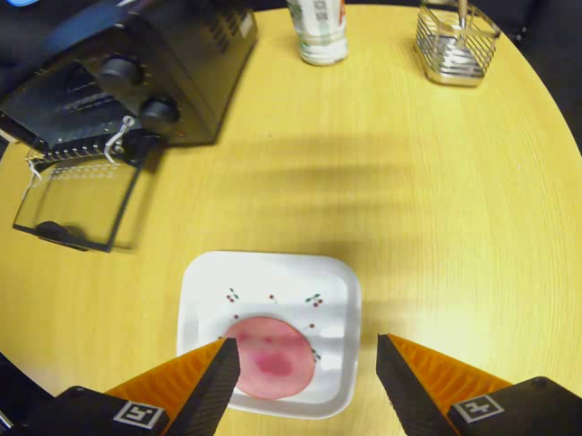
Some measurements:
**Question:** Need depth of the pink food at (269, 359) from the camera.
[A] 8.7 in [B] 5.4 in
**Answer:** [A]

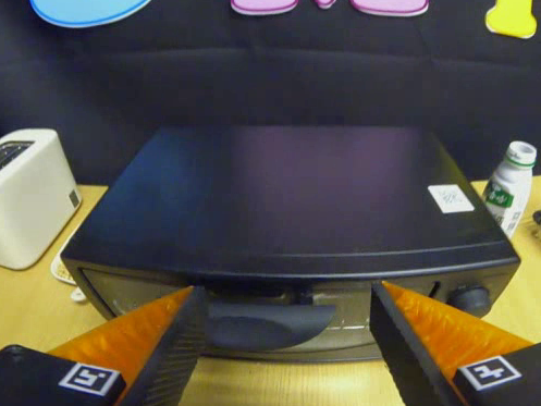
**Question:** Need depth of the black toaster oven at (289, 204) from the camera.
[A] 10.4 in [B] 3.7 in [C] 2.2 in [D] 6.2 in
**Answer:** [A]

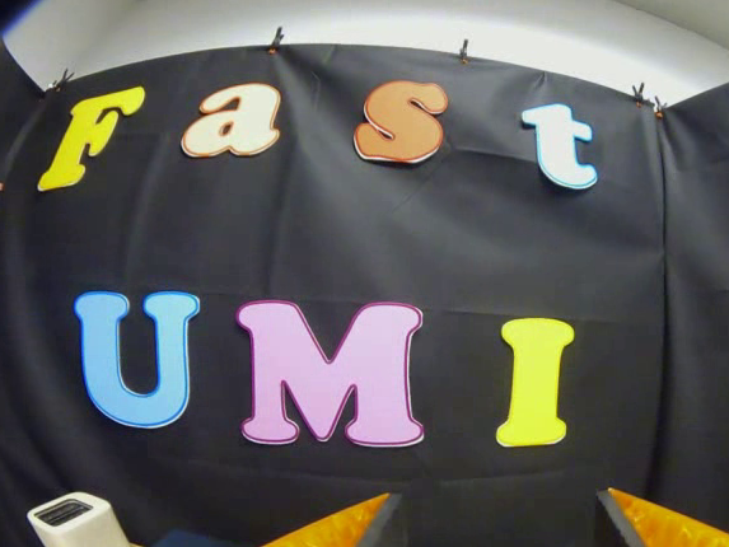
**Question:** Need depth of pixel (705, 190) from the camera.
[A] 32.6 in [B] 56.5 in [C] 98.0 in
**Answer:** [A]

